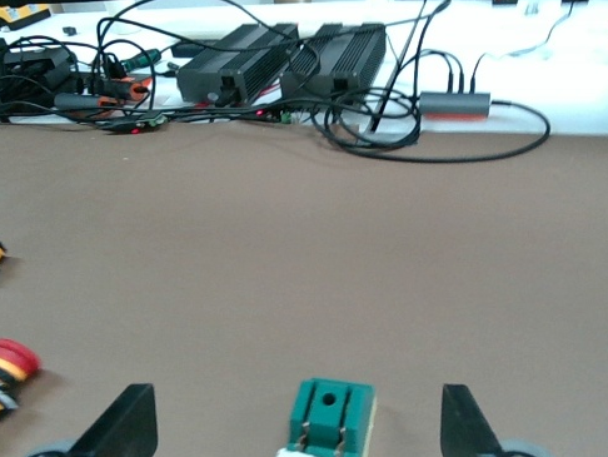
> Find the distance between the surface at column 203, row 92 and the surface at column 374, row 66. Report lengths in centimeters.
27.7 centimeters.
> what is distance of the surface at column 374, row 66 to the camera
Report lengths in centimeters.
77.8 centimeters.
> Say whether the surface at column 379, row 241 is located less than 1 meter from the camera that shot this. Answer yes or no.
Yes.
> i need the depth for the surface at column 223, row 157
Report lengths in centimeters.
64.5 centimeters.
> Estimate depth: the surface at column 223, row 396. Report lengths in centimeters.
35.7 centimeters.
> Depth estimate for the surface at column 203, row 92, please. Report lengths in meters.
0.784 meters.
